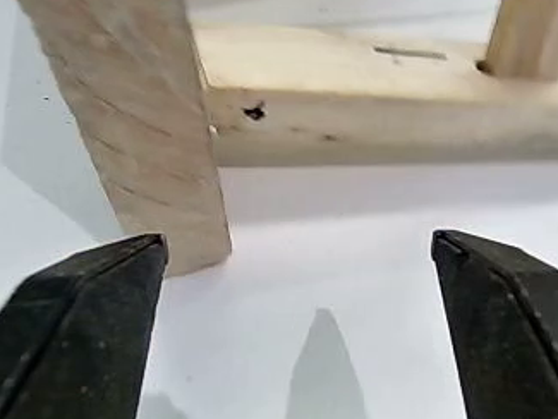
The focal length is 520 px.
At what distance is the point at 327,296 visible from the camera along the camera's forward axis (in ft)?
0.475

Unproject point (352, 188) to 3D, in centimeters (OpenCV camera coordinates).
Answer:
(2.4, -0.7, 17.0)

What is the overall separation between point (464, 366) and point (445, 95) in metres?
0.103

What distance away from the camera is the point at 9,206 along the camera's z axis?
16.3cm

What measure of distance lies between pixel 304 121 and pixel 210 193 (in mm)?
49

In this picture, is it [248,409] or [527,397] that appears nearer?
[527,397]

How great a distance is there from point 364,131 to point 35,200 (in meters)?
0.107

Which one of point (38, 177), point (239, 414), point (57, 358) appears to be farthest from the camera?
point (38, 177)

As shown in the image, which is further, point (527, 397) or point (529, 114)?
point (529, 114)

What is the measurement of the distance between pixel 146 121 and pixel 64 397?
6.5 centimetres

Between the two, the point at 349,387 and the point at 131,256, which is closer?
the point at 131,256

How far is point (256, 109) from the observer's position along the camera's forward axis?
160 millimetres

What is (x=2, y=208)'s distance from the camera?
0.534 feet

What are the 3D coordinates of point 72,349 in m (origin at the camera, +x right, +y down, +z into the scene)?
(-0.026, 0.018, 0.067)

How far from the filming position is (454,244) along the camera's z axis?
96 millimetres

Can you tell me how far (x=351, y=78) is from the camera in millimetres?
163

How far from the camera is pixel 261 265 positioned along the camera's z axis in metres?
0.150

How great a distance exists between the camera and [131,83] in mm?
106

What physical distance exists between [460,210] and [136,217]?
0.101 meters

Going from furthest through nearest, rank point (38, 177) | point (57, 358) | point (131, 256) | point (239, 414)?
point (38, 177) → point (239, 414) → point (131, 256) → point (57, 358)

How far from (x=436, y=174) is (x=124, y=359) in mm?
127

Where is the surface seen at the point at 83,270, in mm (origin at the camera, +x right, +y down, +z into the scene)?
(-29, 9, 78)

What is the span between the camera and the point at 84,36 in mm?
98
